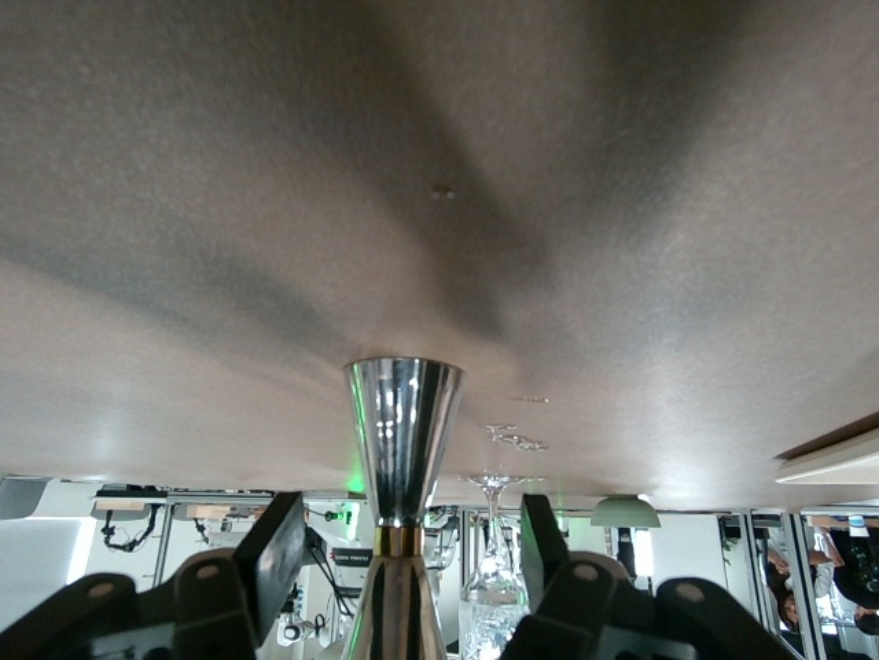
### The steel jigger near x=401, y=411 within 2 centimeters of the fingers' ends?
no

